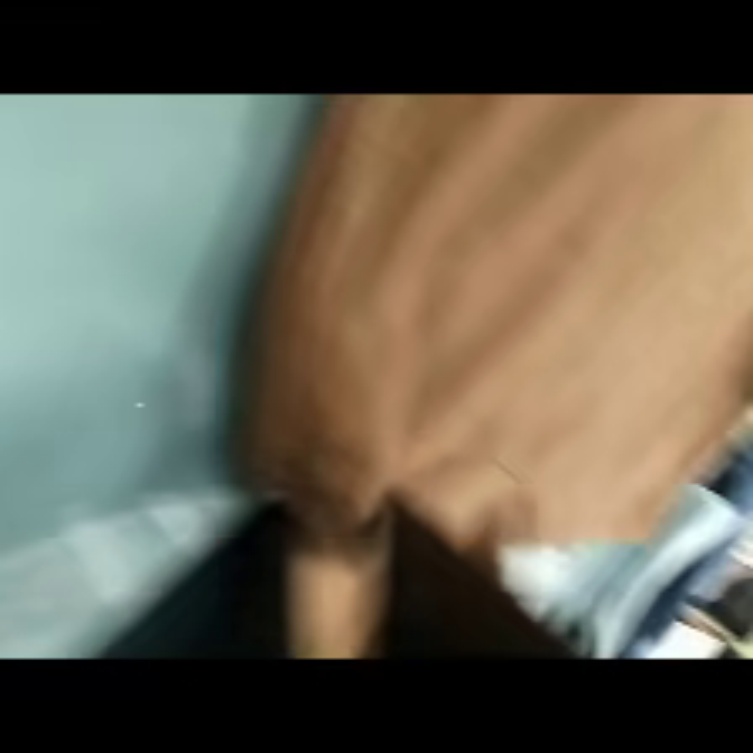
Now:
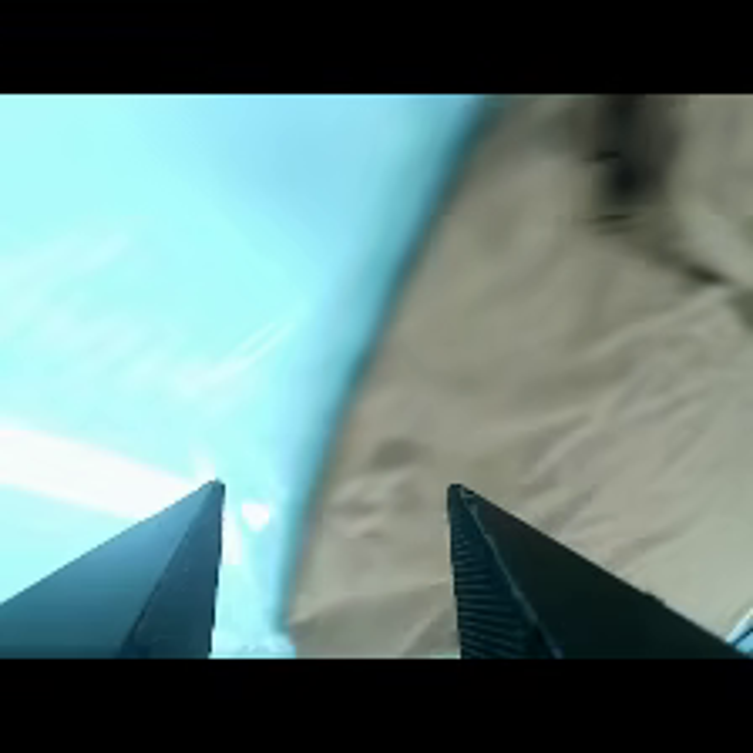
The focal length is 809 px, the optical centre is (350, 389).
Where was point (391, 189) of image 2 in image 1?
[165, 163]
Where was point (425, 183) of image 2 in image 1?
[243, 133]
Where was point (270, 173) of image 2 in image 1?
out of view
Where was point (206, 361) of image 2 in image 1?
out of view
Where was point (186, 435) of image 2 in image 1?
out of view
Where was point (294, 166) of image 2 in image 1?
out of view
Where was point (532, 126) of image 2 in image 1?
out of view
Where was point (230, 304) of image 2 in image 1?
out of view
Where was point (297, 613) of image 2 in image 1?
out of view
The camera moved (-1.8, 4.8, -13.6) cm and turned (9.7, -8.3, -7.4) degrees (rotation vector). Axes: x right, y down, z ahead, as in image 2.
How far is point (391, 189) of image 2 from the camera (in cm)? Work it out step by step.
Same point in image 1: (165, 163)
Lens distortion: small
Without the rotation = (165, 163) rotated by (-9.7, 8.3, 7.4) degrees = (309, 295)
Shift in y = 295 − 189 = 106 px
Pixels from centre = 295 − 389 = -94 px
Depth = (focal length × move down − pixels from centre × move ahead) ÷ shift = (809 × 4.8 − (-94) × (-13.6)) ÷ 106 = (3883.2 − 1278.4) ÷ 106 = 2604.8 ÷ 106 = 24.6 cm
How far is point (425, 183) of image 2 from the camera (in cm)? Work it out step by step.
Same point in image 1: (243, 133)
Lens distortion: small
Without the rotation = (243, 133) rotated by (-9.7, 8.3, 7.4) degrees = (386, 275)
Shift in y = 275 − 183 = 92 px
Pixels from centre = 275 − 389 = -114 px
Depth = (focal length × move down − pixels from centre × move ahead) ÷ shift = (809 × 4.8 − (-114) × (-13.6)) ÷ 92 = (3883.2 − 1550.4) ÷ 92 = 2332.8 ÷ 92 = 25.4 cm
